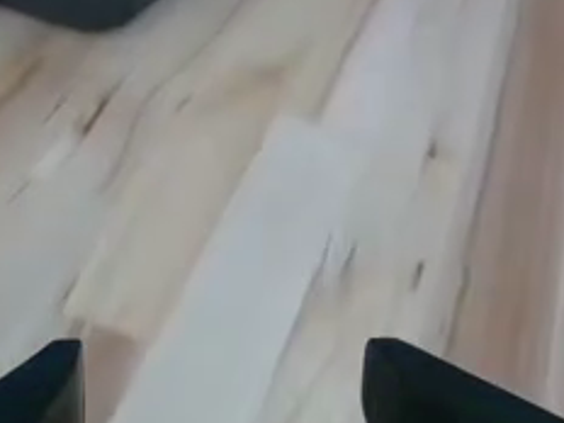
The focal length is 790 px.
Q1. From the viewpoint of this shot, is pixel column 154, row 305 under 0.56 m away?
A1. yes

Q2. How far back from the lens is pixel column 137, row 224?
A2. It's roughly 0.319 m from the lens.

Q3. Could you estimate how far pixel column 361, row 278 is from the camera?
A3. Pixel column 361, row 278 sits about 0.310 m away.

Q4. Is pixel column 470, row 71 set back farther from the camera than pixel column 200, row 324?
A4. yes

